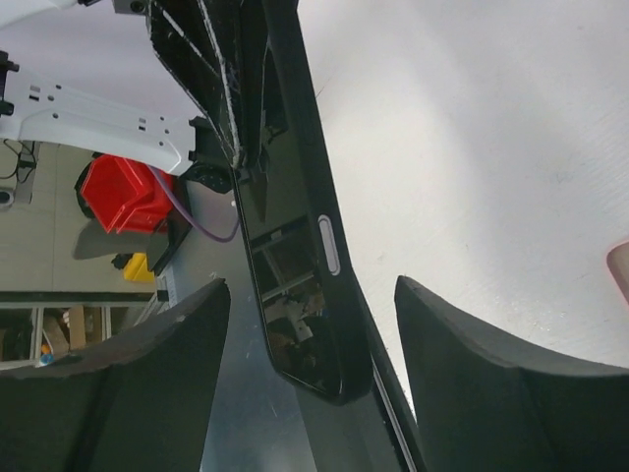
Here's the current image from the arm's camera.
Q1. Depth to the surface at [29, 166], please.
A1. 77.1 centimeters from the camera.

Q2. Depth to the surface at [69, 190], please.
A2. 278.7 centimeters from the camera.

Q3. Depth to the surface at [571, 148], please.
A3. 29.3 centimeters from the camera.

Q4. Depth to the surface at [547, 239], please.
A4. 29.9 centimeters from the camera.

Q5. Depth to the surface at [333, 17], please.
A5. 53.6 centimeters from the camera.

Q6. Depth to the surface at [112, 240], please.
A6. 210.4 centimeters from the camera.

